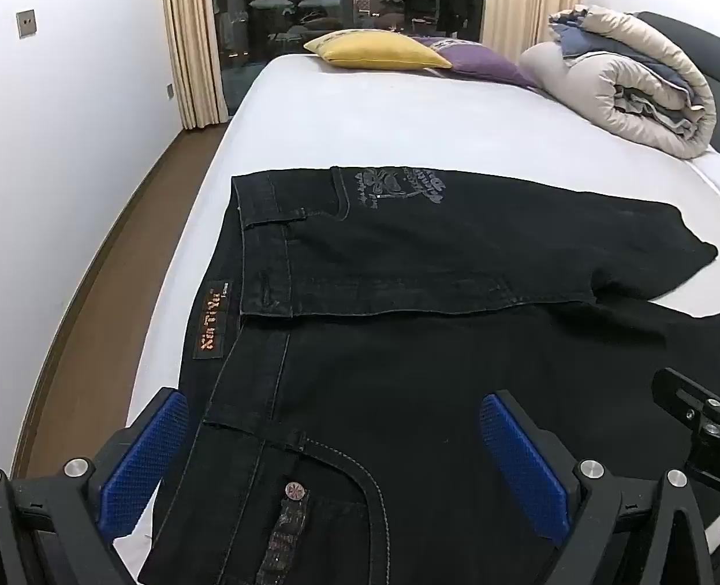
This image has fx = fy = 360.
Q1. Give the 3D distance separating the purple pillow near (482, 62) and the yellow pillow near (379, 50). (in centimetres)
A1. 34.6 centimetres

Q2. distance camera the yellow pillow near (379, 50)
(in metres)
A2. 0.855 metres

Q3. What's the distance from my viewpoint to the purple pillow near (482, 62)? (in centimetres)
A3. 91.1 centimetres

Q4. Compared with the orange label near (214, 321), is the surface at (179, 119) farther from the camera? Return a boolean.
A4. true

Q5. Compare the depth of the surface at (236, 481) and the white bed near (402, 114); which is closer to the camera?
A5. the surface at (236, 481)

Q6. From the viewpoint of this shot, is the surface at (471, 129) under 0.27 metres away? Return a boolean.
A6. false

